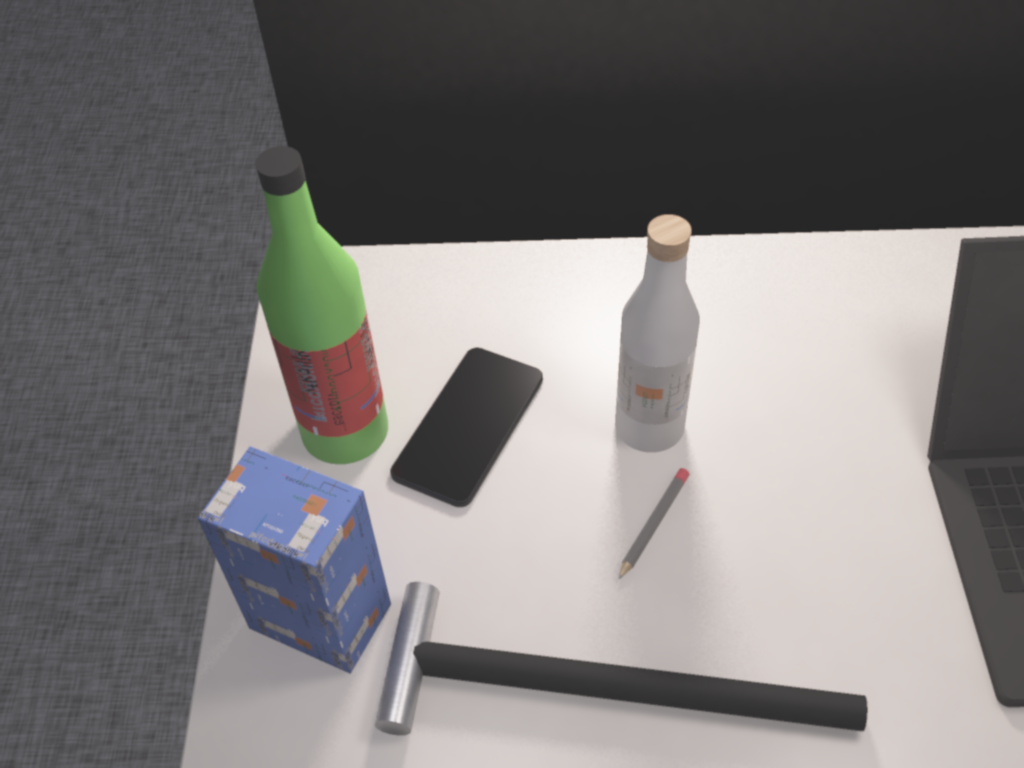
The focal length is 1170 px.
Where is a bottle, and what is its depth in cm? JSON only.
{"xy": [318, 321], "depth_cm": 84.1}
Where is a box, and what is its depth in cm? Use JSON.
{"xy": [299, 557], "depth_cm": 74.3}
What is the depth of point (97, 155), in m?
2.409
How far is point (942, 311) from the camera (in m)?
1.065
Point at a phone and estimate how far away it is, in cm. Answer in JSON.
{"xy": [467, 427], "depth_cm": 99.2}
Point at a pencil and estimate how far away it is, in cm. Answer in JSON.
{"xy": [654, 521], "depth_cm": 92.8}
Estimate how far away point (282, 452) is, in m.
0.993
